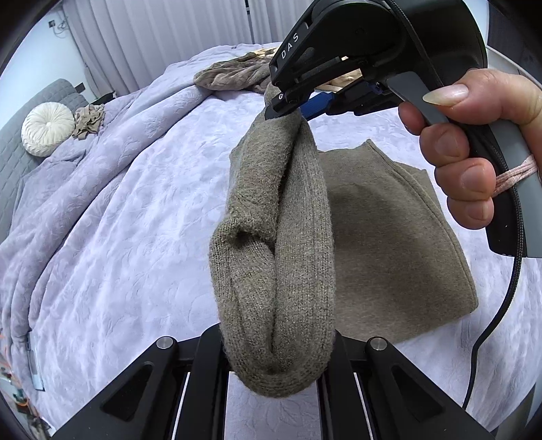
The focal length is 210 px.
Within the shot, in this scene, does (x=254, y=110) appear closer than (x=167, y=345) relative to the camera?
No

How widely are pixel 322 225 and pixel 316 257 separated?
16mm

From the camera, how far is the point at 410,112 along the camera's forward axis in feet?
0.24

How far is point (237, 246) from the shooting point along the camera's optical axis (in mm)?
94

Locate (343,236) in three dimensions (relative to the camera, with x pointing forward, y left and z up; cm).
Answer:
(22.8, -8.2, -1.8)

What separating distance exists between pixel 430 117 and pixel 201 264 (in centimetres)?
26.2

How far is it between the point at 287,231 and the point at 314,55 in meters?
0.10

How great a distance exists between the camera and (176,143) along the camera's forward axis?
401 mm

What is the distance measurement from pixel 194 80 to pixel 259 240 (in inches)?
24.42

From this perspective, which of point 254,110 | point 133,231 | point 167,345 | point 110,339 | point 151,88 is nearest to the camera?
point 167,345

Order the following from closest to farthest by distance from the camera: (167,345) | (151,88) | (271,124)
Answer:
(167,345) → (271,124) → (151,88)

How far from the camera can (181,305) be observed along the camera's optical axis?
8.54 inches

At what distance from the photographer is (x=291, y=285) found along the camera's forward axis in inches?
3.09

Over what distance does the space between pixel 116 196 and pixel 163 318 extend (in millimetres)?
286

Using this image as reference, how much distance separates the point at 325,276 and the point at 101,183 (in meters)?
0.50

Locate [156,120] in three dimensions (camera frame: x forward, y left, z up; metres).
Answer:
(0.435, 0.291, 0.258)

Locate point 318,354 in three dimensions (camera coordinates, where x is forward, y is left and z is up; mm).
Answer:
(60, -16, -45)

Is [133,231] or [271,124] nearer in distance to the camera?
[271,124]

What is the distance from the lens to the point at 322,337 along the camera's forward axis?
0.06 meters

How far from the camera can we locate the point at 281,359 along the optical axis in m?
0.06

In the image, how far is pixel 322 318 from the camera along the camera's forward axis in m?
0.07

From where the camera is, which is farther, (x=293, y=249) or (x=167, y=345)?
(x=293, y=249)

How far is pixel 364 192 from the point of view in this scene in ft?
0.85
